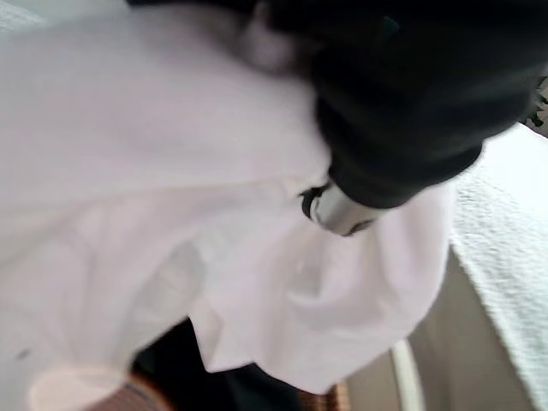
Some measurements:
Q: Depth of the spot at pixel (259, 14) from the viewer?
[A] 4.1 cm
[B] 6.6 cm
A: B
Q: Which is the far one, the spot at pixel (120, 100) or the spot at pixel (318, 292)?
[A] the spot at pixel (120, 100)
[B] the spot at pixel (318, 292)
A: B
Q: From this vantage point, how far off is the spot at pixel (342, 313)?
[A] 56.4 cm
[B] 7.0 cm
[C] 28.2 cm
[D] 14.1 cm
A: D
